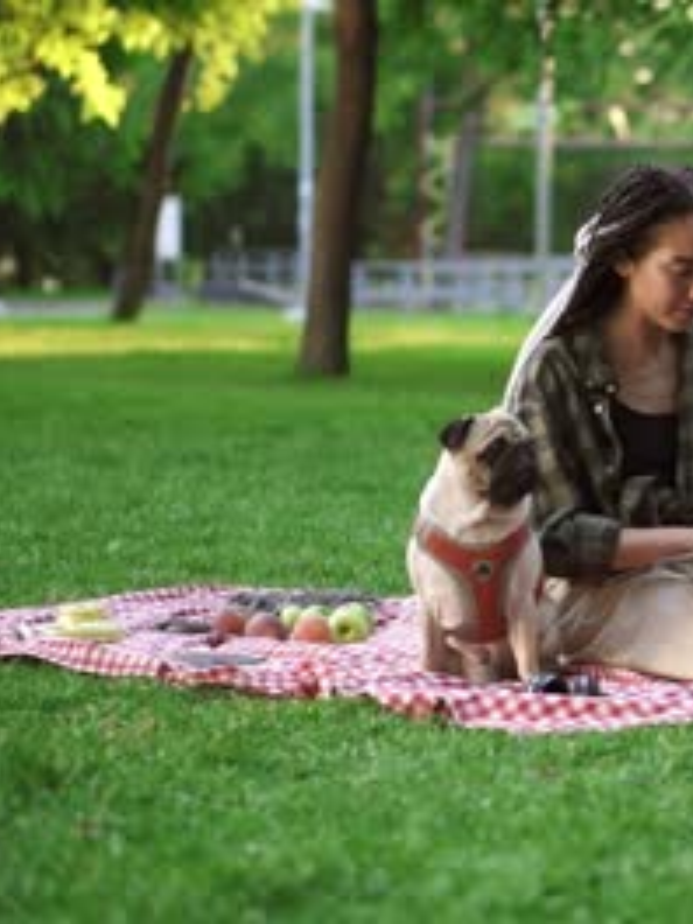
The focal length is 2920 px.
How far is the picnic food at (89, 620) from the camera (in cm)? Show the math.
Opposite edges: (53, 627), (123, 627)
Real span ≈ 22.1 cm
Span in the image = 123 − 53 = 70 px
Depth = focal length × real span ÷ span in the image = 2920 × 22.1 ÷ 70 = 921.9 cm
